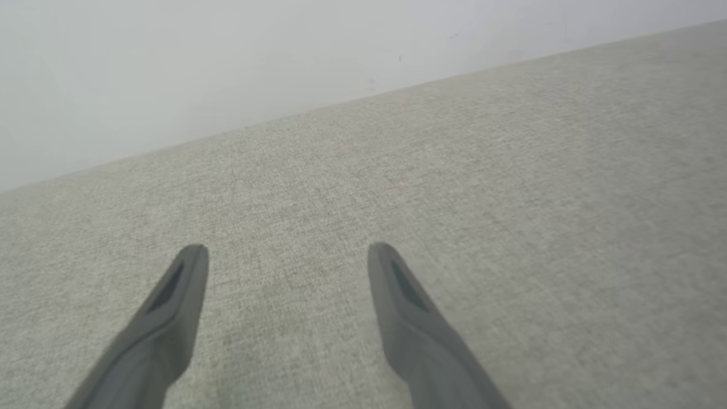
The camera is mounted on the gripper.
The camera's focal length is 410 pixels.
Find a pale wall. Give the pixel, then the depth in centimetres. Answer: 106,42, 39 centimetres
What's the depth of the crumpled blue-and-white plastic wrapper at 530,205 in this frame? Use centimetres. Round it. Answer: Not visible
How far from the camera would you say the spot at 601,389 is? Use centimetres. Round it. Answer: 10 centimetres
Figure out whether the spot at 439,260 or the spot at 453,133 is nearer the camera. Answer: The spot at 439,260
